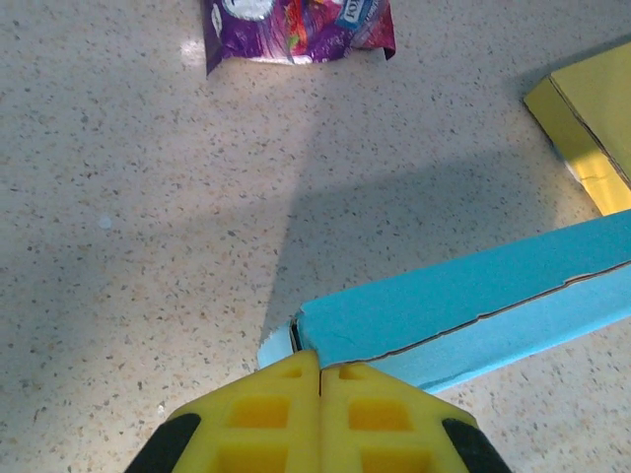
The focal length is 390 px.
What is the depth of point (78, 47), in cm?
25.5
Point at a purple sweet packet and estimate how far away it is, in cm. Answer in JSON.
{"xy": [283, 32], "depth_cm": 26.2}
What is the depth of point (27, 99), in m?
0.24
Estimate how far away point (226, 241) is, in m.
0.23
